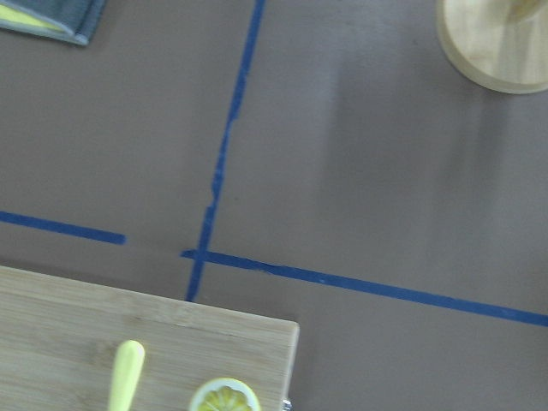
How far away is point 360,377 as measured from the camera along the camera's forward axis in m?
0.349

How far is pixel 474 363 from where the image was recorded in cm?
34.6

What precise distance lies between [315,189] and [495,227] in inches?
6.52

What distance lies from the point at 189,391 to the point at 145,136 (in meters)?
0.234

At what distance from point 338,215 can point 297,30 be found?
0.184 metres

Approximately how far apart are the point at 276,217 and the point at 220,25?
19.6 cm

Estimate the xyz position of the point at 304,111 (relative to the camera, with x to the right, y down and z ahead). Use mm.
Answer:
(28, -88, 376)

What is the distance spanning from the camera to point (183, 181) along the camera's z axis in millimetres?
373

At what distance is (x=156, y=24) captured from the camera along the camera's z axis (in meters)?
0.390

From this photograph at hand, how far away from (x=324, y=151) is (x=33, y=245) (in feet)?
0.941

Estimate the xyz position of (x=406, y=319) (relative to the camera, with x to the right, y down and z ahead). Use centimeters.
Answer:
(11.7, 10.3, 35.2)

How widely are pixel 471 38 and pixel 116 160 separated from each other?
1.152 ft

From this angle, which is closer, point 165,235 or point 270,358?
point 270,358

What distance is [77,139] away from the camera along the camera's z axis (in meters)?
0.381

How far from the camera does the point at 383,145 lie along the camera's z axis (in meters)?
0.369

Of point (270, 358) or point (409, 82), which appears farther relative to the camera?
point (409, 82)

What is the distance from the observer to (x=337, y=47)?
1.250ft

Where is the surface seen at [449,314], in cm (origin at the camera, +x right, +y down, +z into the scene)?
(15.5, 9.8, 35.1)

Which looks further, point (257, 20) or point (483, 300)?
point (257, 20)

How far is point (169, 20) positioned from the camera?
1.281ft

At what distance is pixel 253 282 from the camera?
1.182 feet
